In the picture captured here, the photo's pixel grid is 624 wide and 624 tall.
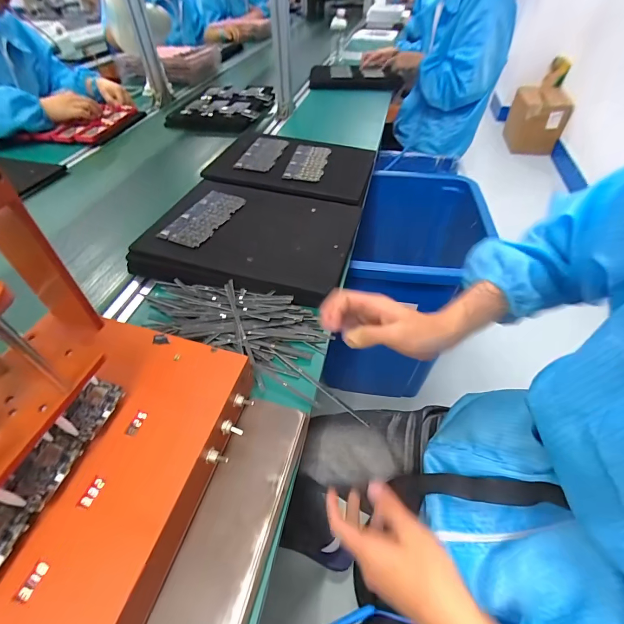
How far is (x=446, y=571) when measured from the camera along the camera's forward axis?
26.8 centimetres

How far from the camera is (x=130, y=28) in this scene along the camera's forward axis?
2.868ft

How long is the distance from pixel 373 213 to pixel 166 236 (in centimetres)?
66.5

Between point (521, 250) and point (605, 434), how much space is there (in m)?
0.216

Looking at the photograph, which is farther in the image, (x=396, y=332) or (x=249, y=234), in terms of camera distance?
(x=249, y=234)

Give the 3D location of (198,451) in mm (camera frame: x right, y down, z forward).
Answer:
(-108, 133, 315)

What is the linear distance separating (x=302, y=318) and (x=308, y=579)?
0.753 metres

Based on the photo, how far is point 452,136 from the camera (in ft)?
4.101

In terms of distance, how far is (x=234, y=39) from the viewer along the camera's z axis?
4.395 feet

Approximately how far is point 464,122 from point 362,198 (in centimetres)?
71.4

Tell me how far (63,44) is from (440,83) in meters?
1.434

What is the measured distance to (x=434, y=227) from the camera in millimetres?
998

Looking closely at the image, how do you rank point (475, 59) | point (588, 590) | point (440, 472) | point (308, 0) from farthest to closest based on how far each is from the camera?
point (308, 0) → point (475, 59) → point (440, 472) → point (588, 590)

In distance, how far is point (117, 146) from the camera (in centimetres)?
83.6

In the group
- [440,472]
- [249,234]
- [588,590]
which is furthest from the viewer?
[249,234]

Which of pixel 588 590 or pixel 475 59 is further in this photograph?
pixel 475 59

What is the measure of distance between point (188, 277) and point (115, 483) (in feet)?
1.009

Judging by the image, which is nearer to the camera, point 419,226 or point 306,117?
point 419,226

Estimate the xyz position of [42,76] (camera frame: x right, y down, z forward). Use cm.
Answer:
(-75.0, -65.5, 92.2)

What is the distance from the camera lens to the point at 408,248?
1.052m

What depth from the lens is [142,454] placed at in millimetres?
300

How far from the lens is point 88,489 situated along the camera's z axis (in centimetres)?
27.1

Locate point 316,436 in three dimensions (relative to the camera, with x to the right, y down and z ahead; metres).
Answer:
(0.007, 0.199, 0.529)
